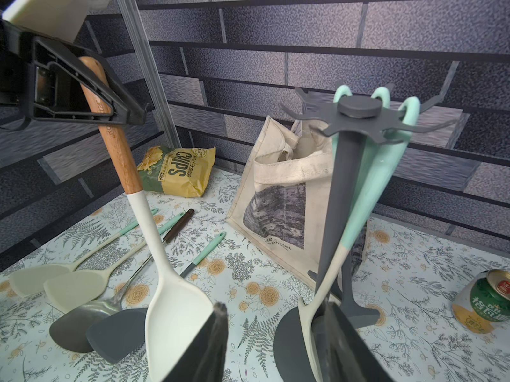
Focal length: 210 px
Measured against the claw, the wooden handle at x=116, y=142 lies left.
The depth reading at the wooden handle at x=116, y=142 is 224 mm.
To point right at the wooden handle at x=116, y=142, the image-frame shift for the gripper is up.
